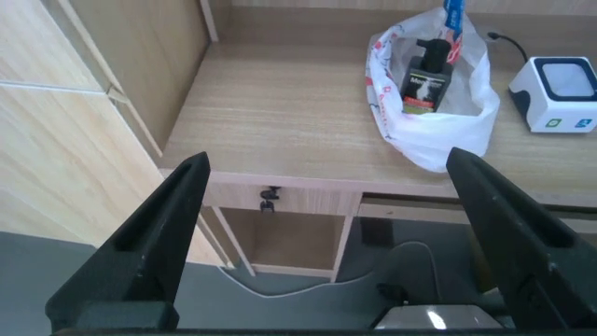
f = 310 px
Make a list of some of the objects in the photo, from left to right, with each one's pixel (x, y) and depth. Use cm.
white plastic bag: [465, 119], 39.0 cm
white scanner box: [553, 94], 46.8 cm

